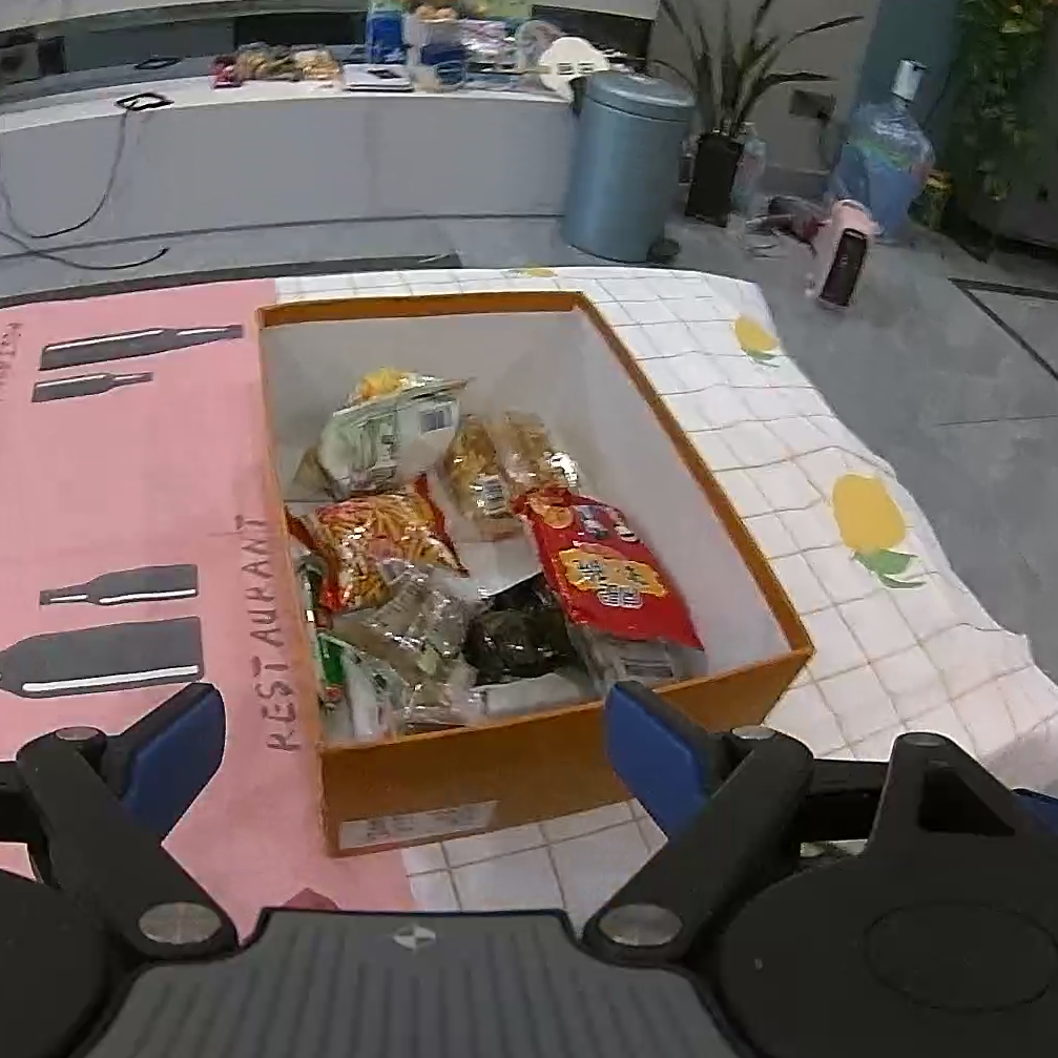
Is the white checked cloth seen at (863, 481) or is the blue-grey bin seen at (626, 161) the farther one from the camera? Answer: The blue-grey bin
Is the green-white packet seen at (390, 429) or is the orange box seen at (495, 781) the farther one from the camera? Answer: The green-white packet
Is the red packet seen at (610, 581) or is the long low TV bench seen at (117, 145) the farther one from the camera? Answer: The long low TV bench
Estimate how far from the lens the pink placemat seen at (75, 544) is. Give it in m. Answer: 0.445m
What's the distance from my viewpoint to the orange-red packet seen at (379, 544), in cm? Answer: 40.9cm
